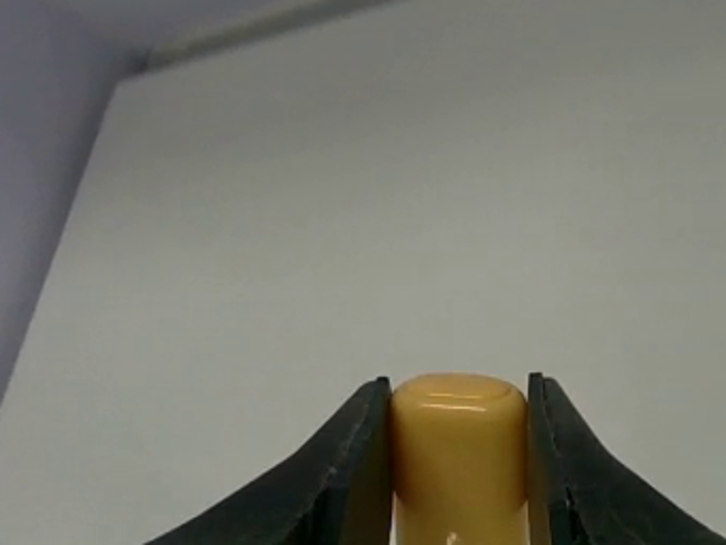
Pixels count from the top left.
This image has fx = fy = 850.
Prompt: distance camera point (x=671, y=211)
Response: 38.1 cm.

Prompt: Where along the depth axis is point (x=30, y=503), counting from the camera?
Response: 63.8 cm.

Prompt: Please compute the straight-line distance between point (x=458, y=54) and point (x=30, y=503).
Response: 43.7 cm.

Prompt: how about point (x=269, y=463), is it farther than 20 cm from the camera
Response: Yes.

Prompt: Estimate the depth separation of point (x=394, y=39) relative to point (x=414, y=411).
Response: 43.4 cm.

Prompt: Depth reading at point (x=663, y=47)?
Response: 42.1 cm.

Prompt: Report the point-to-point distance between point (x=414, y=411) and point (x=269, y=463).
Response: 37.1 cm.

